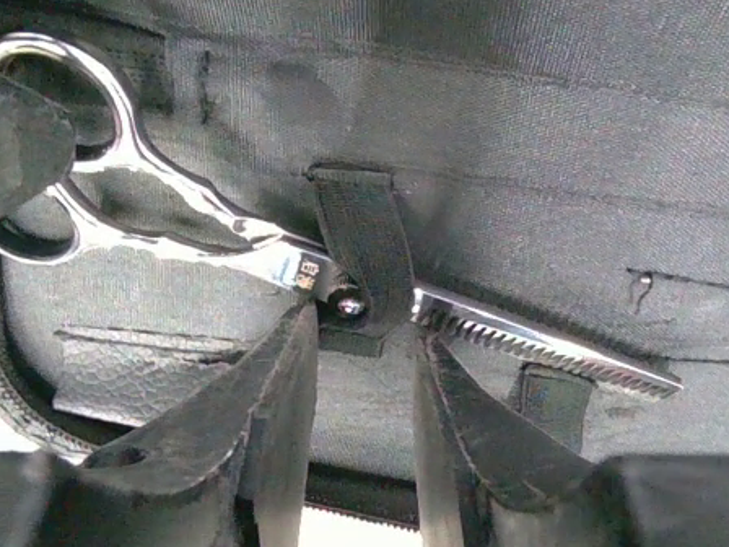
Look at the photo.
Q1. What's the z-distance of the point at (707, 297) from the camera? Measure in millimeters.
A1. 140 mm.

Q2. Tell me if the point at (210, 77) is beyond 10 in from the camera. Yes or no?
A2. No.

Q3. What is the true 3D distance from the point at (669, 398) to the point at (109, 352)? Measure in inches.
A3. 4.9 in.

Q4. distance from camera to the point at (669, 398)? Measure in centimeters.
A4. 15.0 cm.

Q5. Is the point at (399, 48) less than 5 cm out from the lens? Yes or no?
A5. No.

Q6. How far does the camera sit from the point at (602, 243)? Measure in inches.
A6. 5.4 in.

